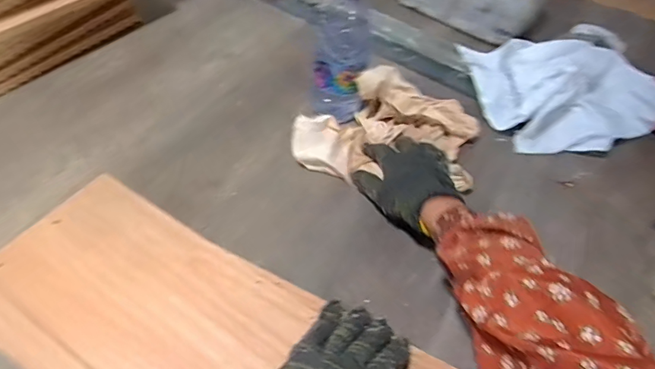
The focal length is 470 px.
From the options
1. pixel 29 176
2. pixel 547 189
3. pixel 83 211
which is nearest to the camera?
pixel 83 211

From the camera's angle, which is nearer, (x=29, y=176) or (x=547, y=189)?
(x=29, y=176)

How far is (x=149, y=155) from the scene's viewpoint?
22.77 inches

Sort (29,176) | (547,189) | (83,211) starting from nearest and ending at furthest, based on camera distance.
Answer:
1. (83,211)
2. (29,176)
3. (547,189)

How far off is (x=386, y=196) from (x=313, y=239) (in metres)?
0.097

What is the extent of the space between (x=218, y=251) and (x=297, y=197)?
0.433 ft

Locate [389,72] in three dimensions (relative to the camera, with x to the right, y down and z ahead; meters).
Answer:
(0.082, -0.149, 0.625)

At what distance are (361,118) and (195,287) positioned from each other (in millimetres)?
312

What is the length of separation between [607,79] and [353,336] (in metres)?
0.534

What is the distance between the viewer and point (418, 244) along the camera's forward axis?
20.84 inches

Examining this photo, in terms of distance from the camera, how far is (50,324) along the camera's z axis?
1.331 feet

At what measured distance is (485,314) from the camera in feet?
1.203

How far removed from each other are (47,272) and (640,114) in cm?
77.2

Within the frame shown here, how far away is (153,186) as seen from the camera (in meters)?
0.554

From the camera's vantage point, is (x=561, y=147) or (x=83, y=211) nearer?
(x=83, y=211)

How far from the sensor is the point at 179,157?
584 mm

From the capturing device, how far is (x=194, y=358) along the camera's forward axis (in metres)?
0.403

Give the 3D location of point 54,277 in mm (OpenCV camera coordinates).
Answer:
(-260, 89, 434)

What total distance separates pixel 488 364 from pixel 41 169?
534mm

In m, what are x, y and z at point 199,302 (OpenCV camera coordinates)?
(-0.122, 0.112, 0.436)

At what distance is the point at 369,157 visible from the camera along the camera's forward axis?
59.9 centimetres

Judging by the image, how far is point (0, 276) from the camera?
0.431 m
